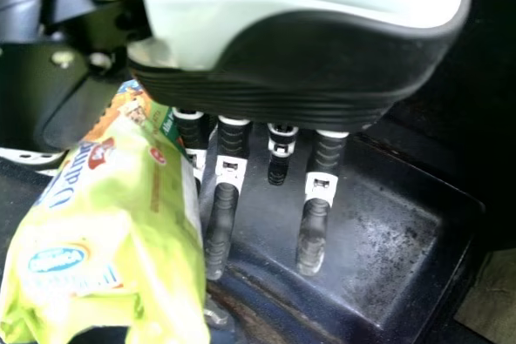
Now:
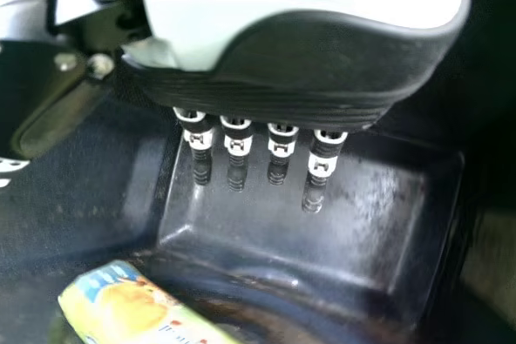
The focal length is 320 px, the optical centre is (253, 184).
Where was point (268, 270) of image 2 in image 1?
[262, 271]
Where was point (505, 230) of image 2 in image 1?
[512, 266]
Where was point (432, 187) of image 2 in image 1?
[446, 231]
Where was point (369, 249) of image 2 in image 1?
[367, 278]
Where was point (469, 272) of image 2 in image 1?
[464, 312]
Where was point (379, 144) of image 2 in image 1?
[405, 175]
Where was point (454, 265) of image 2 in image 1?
[450, 308]
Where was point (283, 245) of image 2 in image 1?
[284, 251]
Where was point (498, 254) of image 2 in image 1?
[499, 290]
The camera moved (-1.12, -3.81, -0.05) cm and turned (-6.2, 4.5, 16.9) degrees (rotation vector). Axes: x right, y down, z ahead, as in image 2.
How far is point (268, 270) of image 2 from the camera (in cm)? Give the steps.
Match in image 1: (262, 271)
Lens distortion: small
Without the rotation = (262, 271) rotated by (6.2, -4.5, -16.9) degrees = (257, 233)
Disparity in y = 233 − 270 = -37 px
Pixels from centre = 233 − 184 = 49 px
Depth = (focal length × move down − pixels from centre × move ahead) ÷ disparity = (320 × (-3.81) − 49 × (-0.05)) ÷ (-37) = (-1219.2 − (-2.45)) ÷ (-37) = -1216.75 ÷ (-37) = 32.9 cm
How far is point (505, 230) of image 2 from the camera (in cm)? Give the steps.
Match in image 1: (512, 266)
Lens distortion: too large to triangulate
Estimated depth ≈ 14.6 cm
